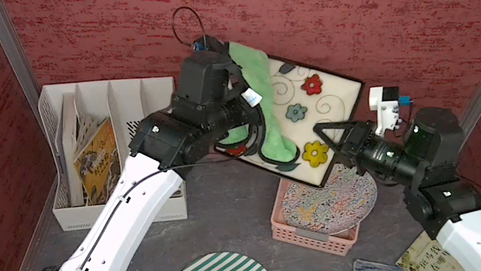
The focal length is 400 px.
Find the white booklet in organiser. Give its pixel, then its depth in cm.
(68, 131), 94.8 cm
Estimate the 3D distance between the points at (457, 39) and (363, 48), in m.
0.23
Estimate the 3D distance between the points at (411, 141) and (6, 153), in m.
0.90
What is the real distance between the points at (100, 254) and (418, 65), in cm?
92.6
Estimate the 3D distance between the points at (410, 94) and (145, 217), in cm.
90.4
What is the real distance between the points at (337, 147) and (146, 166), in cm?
31.9
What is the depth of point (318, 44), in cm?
97.2
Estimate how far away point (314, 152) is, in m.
0.69
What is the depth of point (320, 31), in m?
0.95
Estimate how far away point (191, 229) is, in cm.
107.4
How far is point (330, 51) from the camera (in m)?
0.99
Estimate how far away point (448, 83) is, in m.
1.07
